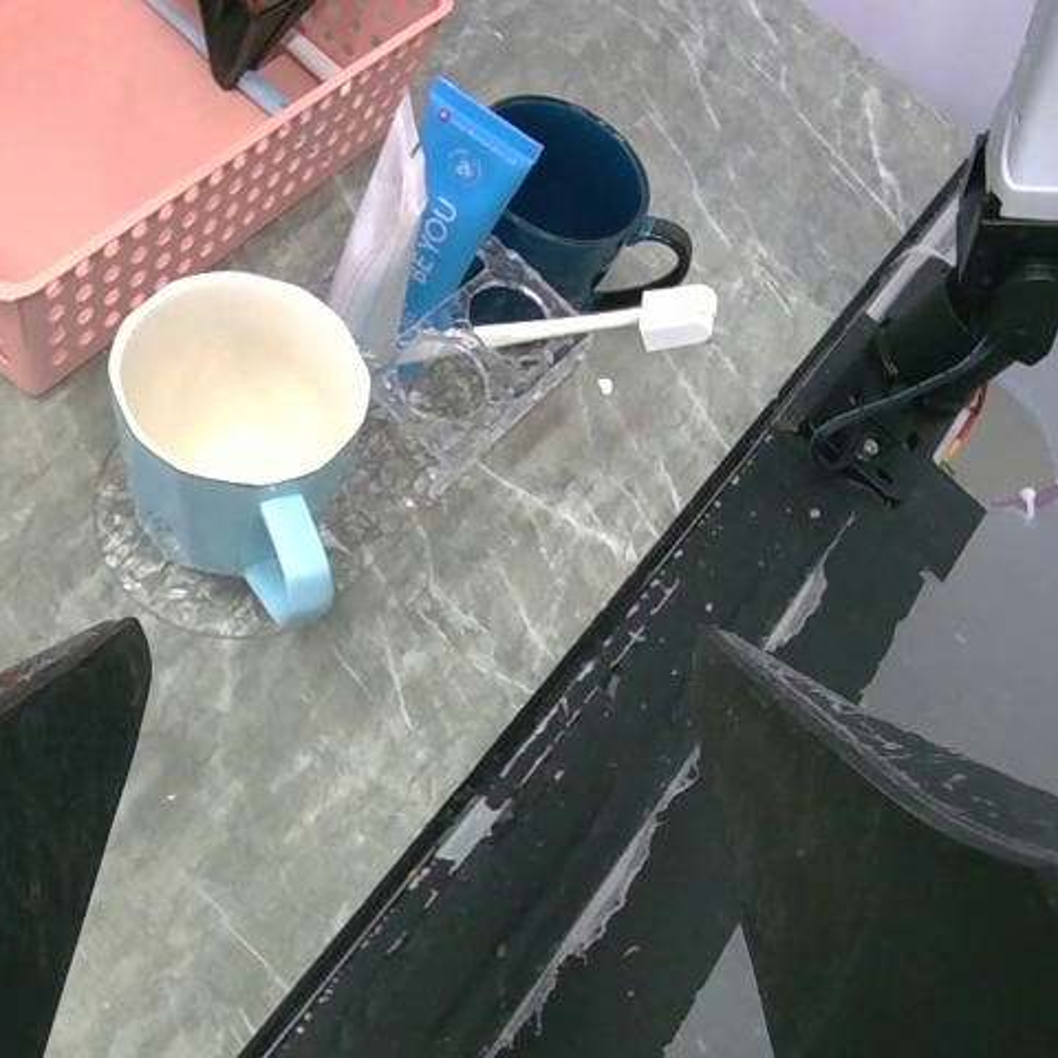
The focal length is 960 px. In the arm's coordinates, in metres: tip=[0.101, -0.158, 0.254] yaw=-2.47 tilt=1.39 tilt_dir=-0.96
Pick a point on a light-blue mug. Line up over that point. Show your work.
Light-blue mug: pixel (241, 384)
Where the gripper would land: (251, 873)
Error right in the image ≈ -0.030 m
Error up in the image ≈ 0.162 m
Image right, in the arm's axes = (cos(yaw), sin(yaw)) = (cos(-2.47), sin(-2.47)) = (-0.783, -0.622)
Image up, in the arm's axes = (-sin(yaw), cos(yaw)) = (0.622, -0.783)
Move = error right × image right + error up × image up = -0.030 × (-0.783, -0.622) + 0.162 × (0.622, -0.783) = (0.124, -0.108) m
Goal = tip + move = (0.101, -0.158) + (0.124, -0.108) = (0.225, -0.266) m
Distance to move = √(0.124² + (-0.108)²) = 0.164 m
Lined up to begin with (within 0.02 m)? 0.164 ≥ 0.02, so no
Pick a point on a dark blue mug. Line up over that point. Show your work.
Dark blue mug: pixel (578, 166)
Where the gripper would land: (251, 873)
Error right in the image ≈ 0.117 m
Error up in the image ≈ 0.331 m
Image right, in the arm's axes = (cos(yaw), sin(yaw)) = (cos(-2.47), sin(-2.47)) = (-0.783, -0.622)
Image up, in the arm's axes = (-sin(yaw), cos(yaw)) = (0.622, -0.783)
Move = error right × image right + error up × image up = 0.117 × (-0.783, -0.622) + 0.331 × (0.622, -0.783) = (0.114, -0.332) m
Goal = tip + move = (0.101, -0.158) + (0.114, -0.332) = (0.215, -0.490) m
Distance to move = √(0.114² + (-0.332)²) = 0.351 m
Lined up to begin with (within 0.02 m)? 0.351 ≥ 0.02, so no
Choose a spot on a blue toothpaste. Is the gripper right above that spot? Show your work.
Blue toothpaste: pixel (481, 153)
Where the gripper would land: (251, 873)
Error right in the image ≈ 0.041 m
Error up in the image ≈ 0.229 m
Image right, in the arm's axes = (cos(yaw), sin(yaw)) = (cos(-2.47), sin(-2.47)) = (-0.783, -0.622)
Image up, in the arm's axes = (-sin(yaw), cos(yaw)) = (0.622, -0.783)
Move = error right × image right + error up × image up = 0.041 × (-0.783, -0.622) + 0.229 × (0.622, -0.783) = (0.110, -0.205) m
Goal = tip + move = (0.101, -0.158) + (0.110, -0.205) = (0.211, -0.363) m
Distance to move = √(0.110² + (-0.205)²) = 0.233 m
Lined up (within 0.02 m)? 0.233 ≥ 0.02, so no
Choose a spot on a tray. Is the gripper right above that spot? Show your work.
Tray: pixel (7, 142)
Where the gripper would land: (251, 873)
Error right in the image ≈ -0.156 m
Error up in the image ≈ 0.330 m
Image right, in the arm's axes = (cos(yaw), sin(yaw)) = (cos(-2.47), sin(-2.47)) = (-0.783, -0.622)
Image up, in the arm's axes = (-sin(yaw), cos(yaw)) = (0.622, -0.783)
Move = error right × image right + error up × image up = -0.156 × (-0.783, -0.622) + 0.330 × (0.622, -0.783) = (0.327, -0.161) m
Goal = tip + move = (0.101, -0.158) + (0.327, -0.161) = (0.428, -0.319) m
Distance to move = √(0.327² + (-0.161)²) = 0.364 m
Lined up (within 0.02 m)? 0.364 ≥ 0.02, so no
